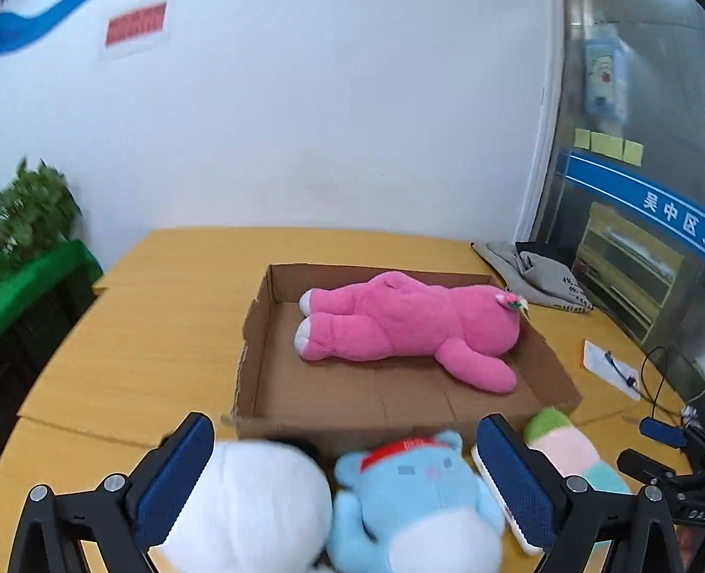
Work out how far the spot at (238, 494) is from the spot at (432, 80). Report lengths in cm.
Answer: 101.3 centimetres
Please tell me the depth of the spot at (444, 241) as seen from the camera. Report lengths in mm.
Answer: 1064 millimetres
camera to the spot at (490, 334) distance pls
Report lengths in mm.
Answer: 443 millimetres
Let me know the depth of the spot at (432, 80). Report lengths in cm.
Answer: 77.6 centimetres
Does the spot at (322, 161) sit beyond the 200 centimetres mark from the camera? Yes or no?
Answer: no
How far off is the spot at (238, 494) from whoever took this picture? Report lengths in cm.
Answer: 17.2 centimetres
